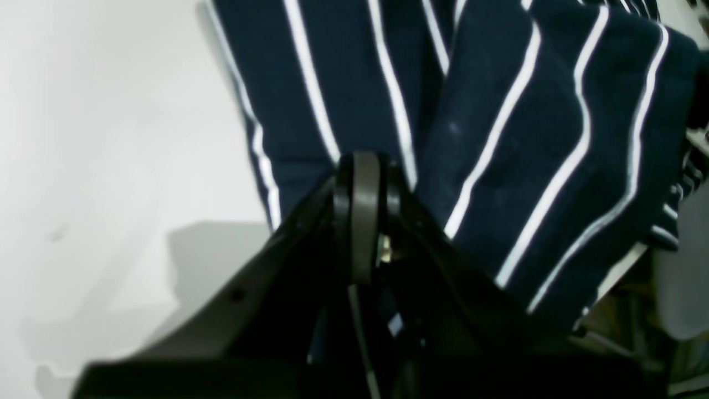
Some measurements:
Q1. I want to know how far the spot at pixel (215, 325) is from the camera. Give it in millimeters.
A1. 55 millimeters

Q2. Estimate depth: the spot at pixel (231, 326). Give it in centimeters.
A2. 5.5 centimeters

